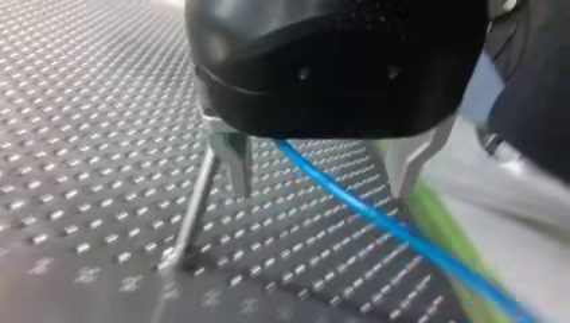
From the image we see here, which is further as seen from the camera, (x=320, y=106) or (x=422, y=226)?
(x=422, y=226)

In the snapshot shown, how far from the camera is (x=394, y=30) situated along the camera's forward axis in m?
0.075

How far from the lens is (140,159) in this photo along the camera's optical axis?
290mm

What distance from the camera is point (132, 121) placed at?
0.333 m

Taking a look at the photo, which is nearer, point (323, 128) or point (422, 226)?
point (323, 128)

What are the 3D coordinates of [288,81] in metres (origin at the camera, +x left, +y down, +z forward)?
(0.000, -0.019, 0.082)

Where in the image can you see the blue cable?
(377, 220)

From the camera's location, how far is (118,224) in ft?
0.751

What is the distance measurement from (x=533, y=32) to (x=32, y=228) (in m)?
1.205

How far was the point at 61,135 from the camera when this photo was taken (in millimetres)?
281

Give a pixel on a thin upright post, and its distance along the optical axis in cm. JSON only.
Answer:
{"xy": [196, 205], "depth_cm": 20.7}

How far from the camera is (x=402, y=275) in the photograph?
28.6cm

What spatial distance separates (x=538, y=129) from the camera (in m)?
0.725

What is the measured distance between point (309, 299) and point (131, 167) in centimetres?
14.8

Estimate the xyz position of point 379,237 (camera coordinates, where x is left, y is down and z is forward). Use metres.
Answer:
(-0.070, 0.049, 0.317)

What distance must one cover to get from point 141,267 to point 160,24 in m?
0.496

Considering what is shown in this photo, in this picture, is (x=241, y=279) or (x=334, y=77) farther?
(x=241, y=279)

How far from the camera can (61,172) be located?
0.248 meters

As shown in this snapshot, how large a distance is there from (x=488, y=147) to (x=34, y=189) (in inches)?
32.01
